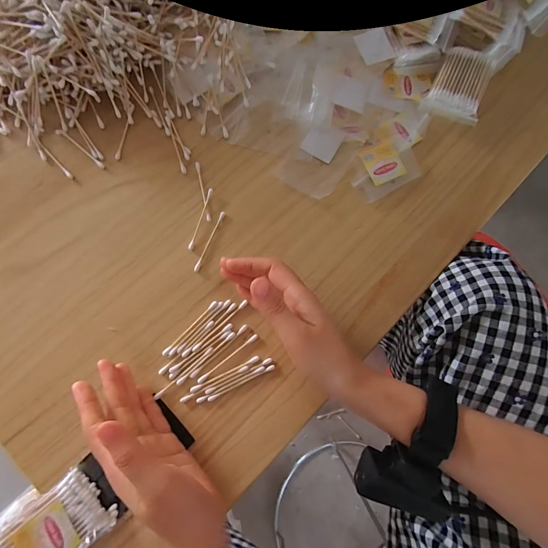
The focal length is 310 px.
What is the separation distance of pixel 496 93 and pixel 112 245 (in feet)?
1.564

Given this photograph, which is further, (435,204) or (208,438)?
(435,204)

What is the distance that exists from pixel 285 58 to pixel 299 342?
13.01 inches

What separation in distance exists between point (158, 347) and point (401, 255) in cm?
26.3

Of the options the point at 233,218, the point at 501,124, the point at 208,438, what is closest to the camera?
the point at 208,438

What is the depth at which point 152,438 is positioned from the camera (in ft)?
0.825

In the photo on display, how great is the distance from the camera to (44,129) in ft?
1.101

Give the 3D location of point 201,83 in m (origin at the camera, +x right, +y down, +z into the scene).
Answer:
(-0.081, -0.213, 0.347)

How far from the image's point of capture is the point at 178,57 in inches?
13.49

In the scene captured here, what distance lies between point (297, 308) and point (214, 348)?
10.3 centimetres

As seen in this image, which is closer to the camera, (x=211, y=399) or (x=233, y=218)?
(x=211, y=399)

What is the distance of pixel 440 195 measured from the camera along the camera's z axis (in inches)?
13.50

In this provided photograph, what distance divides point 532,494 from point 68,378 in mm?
381

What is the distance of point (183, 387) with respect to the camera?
0.952ft

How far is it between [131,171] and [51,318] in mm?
167

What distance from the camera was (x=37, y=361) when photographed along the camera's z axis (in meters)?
0.290

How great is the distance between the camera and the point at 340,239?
1.072ft

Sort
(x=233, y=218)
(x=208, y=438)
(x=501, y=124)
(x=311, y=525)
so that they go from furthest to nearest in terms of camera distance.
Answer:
(x=311, y=525) > (x=501, y=124) > (x=233, y=218) > (x=208, y=438)

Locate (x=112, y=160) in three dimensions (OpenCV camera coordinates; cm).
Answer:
(-17.3, -12.2, 33.4)

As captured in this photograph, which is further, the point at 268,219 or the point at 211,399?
the point at 268,219

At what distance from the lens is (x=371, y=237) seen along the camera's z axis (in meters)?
0.330

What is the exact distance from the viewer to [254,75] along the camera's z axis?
35.7 centimetres

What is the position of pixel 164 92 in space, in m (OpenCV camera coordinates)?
(-0.123, -0.205, 0.350)
